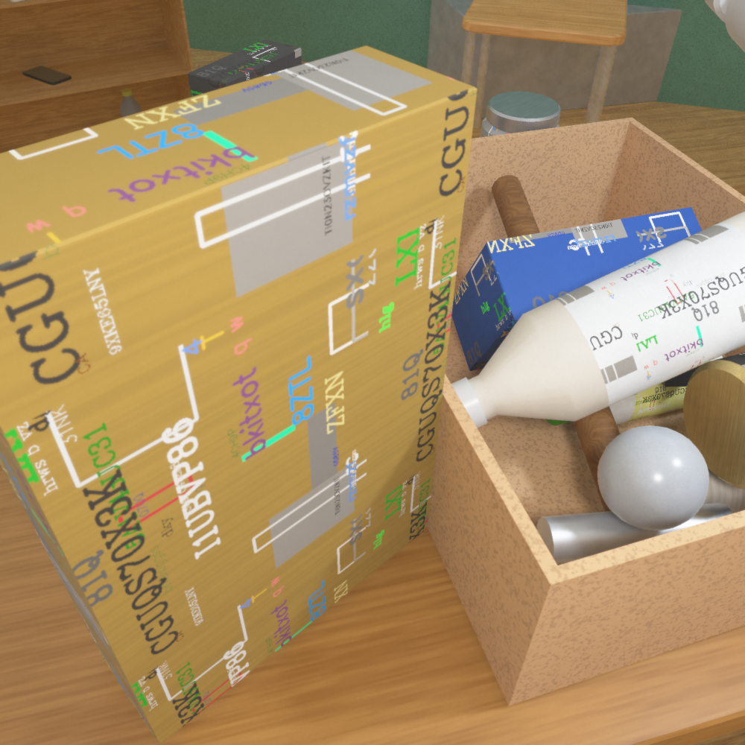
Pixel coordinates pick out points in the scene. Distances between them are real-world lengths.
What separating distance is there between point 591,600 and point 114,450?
21.5cm

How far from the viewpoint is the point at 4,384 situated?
191mm

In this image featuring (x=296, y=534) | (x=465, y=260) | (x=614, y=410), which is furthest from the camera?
(x=465, y=260)

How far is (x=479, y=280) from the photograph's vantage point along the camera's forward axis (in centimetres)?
50.6

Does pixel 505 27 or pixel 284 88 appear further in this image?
pixel 505 27

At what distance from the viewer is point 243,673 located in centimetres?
37.8

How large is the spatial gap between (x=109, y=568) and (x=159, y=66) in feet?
7.501

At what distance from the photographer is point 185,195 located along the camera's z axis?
0.657 feet

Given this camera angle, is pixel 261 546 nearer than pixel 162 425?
No

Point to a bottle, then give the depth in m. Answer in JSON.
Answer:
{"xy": [619, 332], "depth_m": 0.376}

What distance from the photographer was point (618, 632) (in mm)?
351

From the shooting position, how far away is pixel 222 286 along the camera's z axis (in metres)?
0.226

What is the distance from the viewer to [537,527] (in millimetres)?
414

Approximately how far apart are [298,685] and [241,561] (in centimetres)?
10.6

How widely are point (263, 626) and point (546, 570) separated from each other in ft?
0.510

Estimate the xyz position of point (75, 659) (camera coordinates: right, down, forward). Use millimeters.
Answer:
(-164, 159, 390)

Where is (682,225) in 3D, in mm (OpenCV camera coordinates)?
(226, -107, 514)

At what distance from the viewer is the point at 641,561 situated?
304 millimetres
